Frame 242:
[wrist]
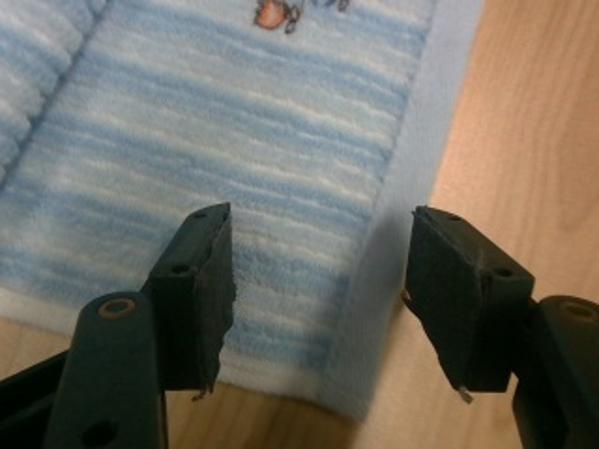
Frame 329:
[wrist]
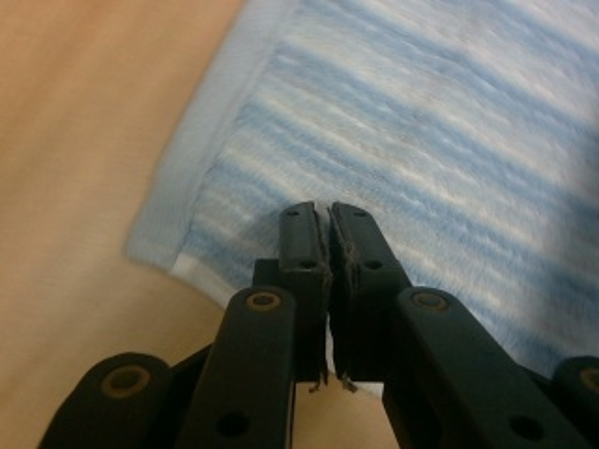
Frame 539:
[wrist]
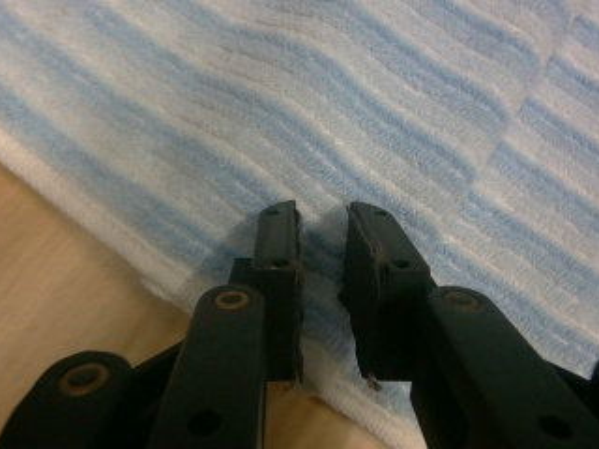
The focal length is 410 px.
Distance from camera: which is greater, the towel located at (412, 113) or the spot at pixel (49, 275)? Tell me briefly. The towel located at (412, 113) is deeper.
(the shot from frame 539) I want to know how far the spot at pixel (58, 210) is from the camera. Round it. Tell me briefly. I'd say 11cm.
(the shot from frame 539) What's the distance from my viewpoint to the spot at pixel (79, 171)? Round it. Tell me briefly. It's 11cm away.
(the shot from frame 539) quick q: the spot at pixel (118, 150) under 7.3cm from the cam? Nope.
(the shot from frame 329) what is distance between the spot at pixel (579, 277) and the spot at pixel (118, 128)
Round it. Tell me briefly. I get 14cm.
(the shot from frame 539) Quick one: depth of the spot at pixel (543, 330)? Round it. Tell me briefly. Roughly 12cm from the viewpoint.
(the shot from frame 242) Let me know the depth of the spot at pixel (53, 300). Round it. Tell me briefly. Around 12cm.
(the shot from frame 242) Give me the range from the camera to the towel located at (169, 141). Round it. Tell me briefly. 12cm.
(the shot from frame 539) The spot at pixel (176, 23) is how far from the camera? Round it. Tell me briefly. About 13cm from the camera.
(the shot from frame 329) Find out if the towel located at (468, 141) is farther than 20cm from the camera Nope.
